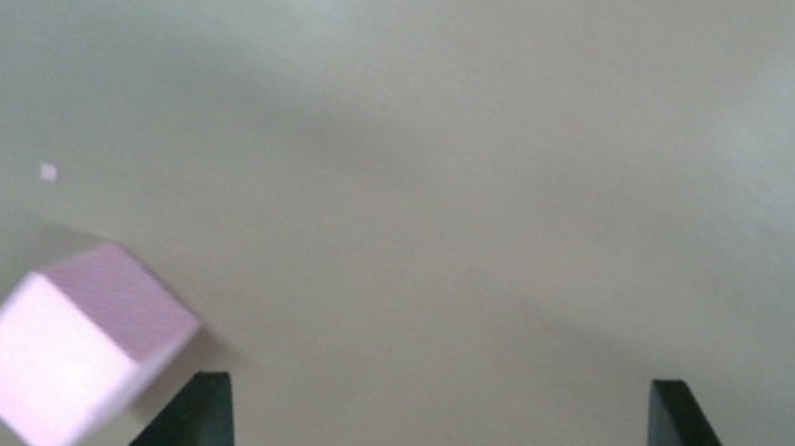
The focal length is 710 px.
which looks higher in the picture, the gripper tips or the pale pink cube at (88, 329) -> the pale pink cube at (88, 329)
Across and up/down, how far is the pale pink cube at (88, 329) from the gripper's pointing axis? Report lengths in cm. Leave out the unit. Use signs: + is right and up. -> -16.3, -3.0
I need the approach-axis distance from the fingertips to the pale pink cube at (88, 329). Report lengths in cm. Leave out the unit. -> 13.9
